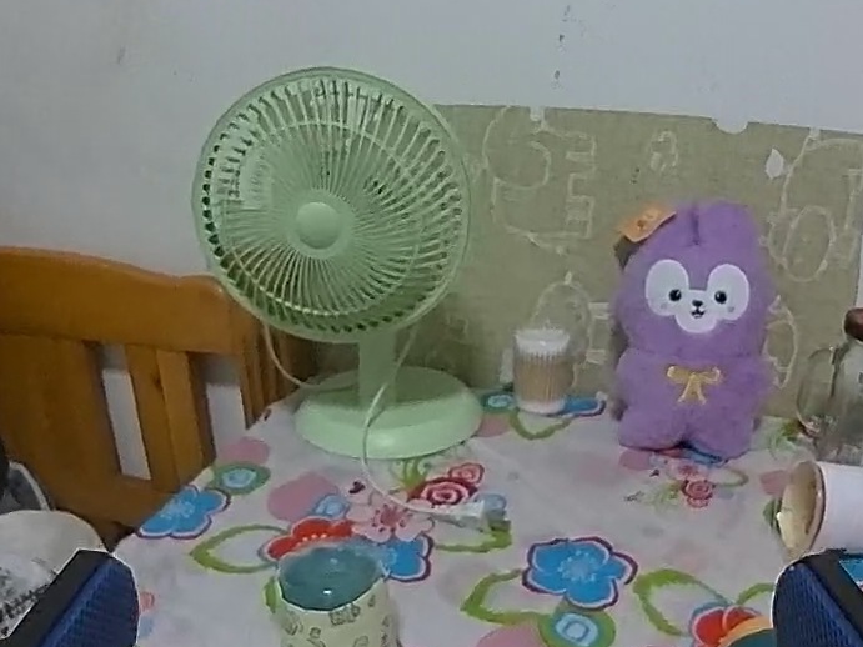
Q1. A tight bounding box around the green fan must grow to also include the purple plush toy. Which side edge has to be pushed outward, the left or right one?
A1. right

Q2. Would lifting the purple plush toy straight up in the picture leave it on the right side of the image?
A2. yes

